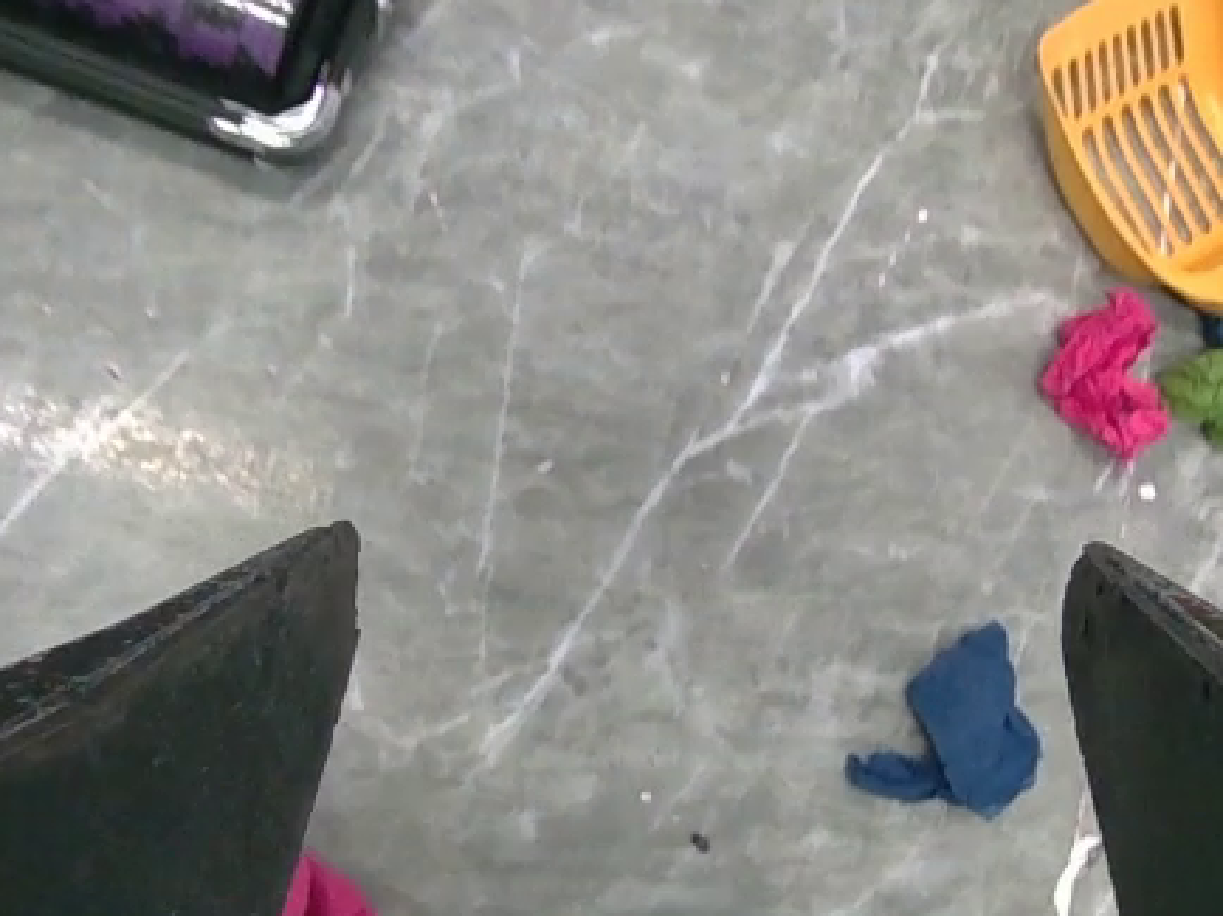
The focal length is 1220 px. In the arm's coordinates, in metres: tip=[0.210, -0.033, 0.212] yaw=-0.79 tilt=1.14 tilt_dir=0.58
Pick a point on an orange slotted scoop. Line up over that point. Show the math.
Orange slotted scoop: at (1170, 122)
Spot straight below the gripper: (429, 619)
Error right in the picture ~ 0.263 m
Error up in the picture ~ 0.194 m
Picture right, in the arm's axes = (cos(yaw), sin(yaw)) = (cos(-0.79), sin(-0.79)) = (0.704, -0.710)
Picture up, in the arm's axes = (-sin(yaw), cos(yaw)) = (0.710, 0.704)
Move = error right * picture right + error up * picture up = 0.263 * (0.704, -0.710) + 0.194 * (0.710, 0.704) = (0.323, -0.050) m
Goal = tip + move = (0.210, -0.033) + (0.323, -0.050) = (0.533, -0.083) m
Distance to move = sqrt(0.323**2 + (-0.050)**2) = 0.327 m
Already lined up (within 0.02 m)? 0.327 >= 0.02, so no
